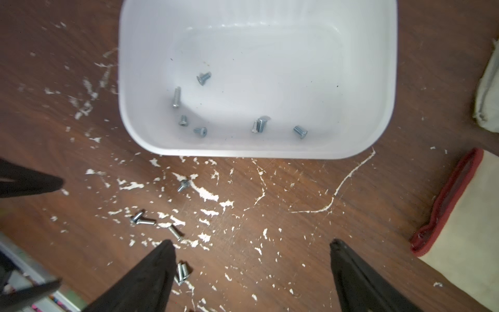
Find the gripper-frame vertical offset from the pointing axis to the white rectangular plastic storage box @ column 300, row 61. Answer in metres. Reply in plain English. The up/down offset of the white rectangular plastic storage box @ column 300, row 61 from the tool axis, in the gripper's own frame, is 0.085 m up.
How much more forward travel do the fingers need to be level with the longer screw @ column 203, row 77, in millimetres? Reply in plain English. The approach-axis offset between the TCP and the longer screw @ column 203, row 77 is 170 mm.
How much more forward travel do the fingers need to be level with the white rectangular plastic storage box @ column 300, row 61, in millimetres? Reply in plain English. The approach-axis offset between the TCP and the white rectangular plastic storage box @ column 300, row 61 is 169 mm.
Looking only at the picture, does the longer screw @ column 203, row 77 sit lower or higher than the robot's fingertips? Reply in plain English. The longer screw @ column 203, row 77 is higher in the picture.
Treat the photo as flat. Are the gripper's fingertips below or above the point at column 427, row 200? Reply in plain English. In the photo, the gripper's fingertips are below the point at column 427, row 200.
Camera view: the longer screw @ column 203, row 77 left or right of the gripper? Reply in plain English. The longer screw @ column 203, row 77 lies to the gripper's left.
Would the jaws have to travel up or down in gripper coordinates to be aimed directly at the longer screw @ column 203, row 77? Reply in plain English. In the end effector's frame, pointing straight at the longer screw @ column 203, row 77 requires the gripper to move up.
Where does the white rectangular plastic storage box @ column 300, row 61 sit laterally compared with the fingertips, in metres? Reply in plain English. The side-to-side move that centers the gripper on the white rectangular plastic storage box @ column 300, row 61 is 0.057 m to the right.
